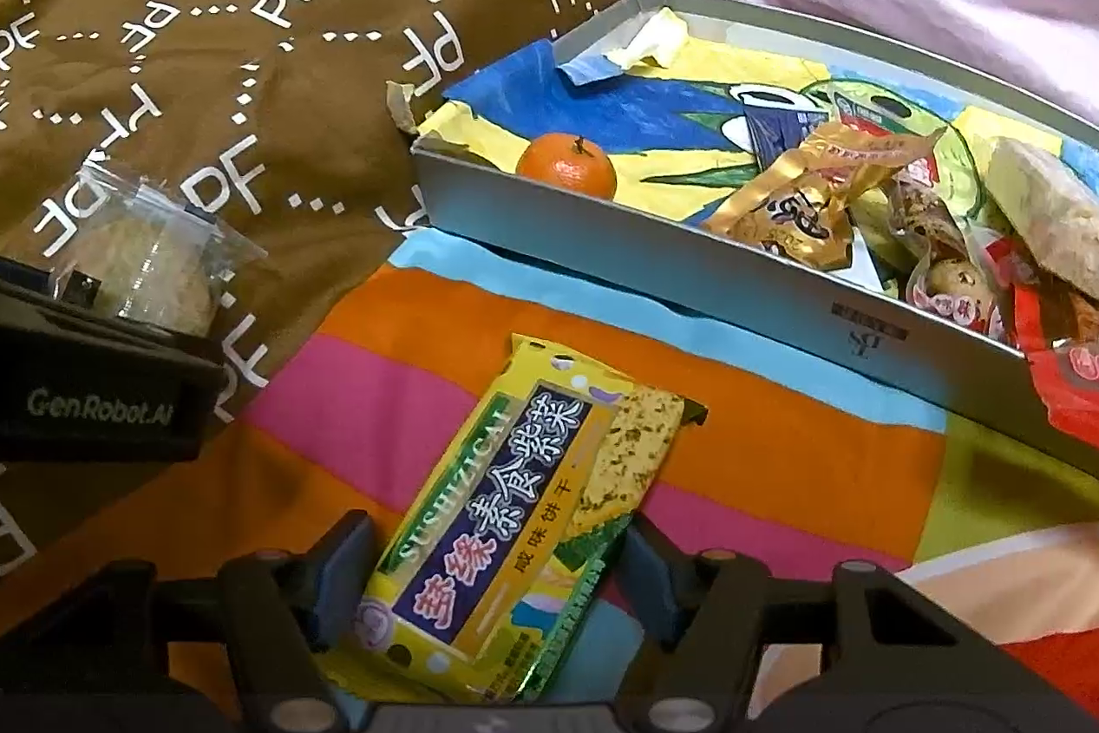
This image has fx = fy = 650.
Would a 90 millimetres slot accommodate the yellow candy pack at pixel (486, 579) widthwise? yes
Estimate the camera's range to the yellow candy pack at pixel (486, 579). About 13.9 centimetres from the camera.
